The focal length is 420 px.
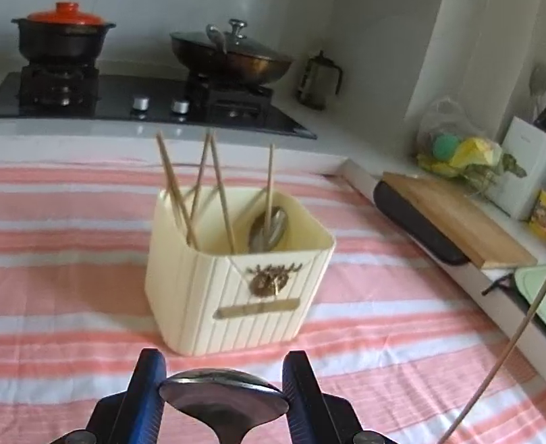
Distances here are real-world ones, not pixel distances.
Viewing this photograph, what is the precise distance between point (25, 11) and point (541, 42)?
1.451m

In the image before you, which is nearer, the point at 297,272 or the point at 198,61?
the point at 297,272

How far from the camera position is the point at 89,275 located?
44.6 centimetres

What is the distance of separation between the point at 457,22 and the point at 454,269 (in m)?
0.736

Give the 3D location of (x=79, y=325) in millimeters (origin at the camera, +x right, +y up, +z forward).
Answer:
(-194, -103, 378)

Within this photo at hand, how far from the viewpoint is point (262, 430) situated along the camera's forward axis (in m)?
0.339

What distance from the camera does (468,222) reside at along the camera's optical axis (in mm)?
768

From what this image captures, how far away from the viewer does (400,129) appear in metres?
1.106

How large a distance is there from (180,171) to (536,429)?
71.9 cm

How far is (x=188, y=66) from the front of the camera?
0.964 metres

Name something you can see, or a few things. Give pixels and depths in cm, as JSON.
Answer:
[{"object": "metal spoon", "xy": [225, 404], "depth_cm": 10.7}, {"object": "cream utensil holder", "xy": [239, 276], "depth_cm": 36.3}]

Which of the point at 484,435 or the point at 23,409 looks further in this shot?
the point at 484,435

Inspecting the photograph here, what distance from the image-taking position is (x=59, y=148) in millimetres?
649

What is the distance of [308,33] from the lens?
4.446 feet

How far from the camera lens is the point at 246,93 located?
101.9cm

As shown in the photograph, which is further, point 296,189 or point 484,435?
point 296,189

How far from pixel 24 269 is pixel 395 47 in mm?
1095

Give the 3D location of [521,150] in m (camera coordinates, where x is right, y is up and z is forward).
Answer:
(0.667, 0.200, 0.964)
